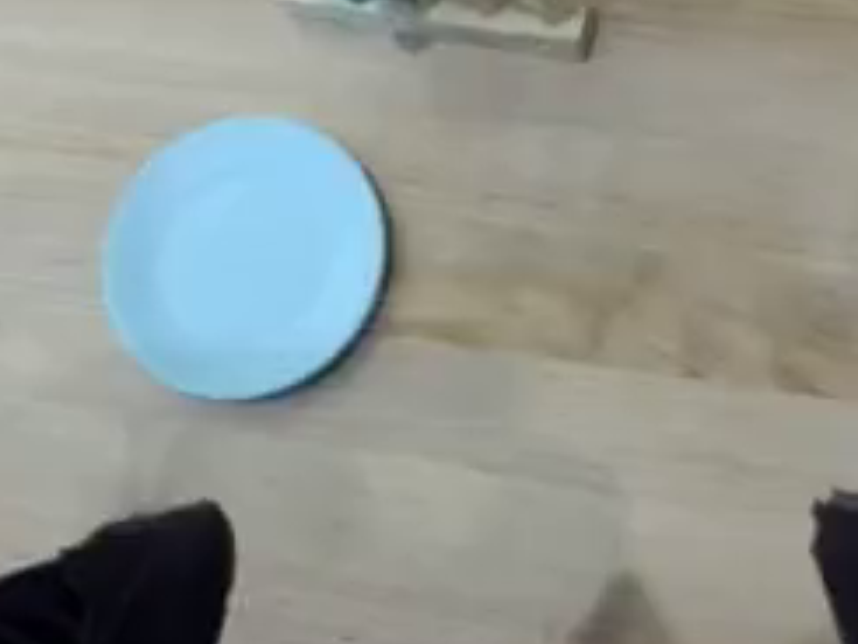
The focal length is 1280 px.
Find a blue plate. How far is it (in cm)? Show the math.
Pixel: (246, 250)
Edge pixels: (103, 259), (386, 259)
Span in pixels = 386 - 103 = 283 px
Actual span ≈ 11.6 cm
Depth = focal length · actual span / span in pixels = 1280 · 11.6 / 283 = 52.5 cm
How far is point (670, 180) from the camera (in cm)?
48.3
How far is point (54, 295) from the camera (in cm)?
51.6
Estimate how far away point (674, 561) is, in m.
0.457
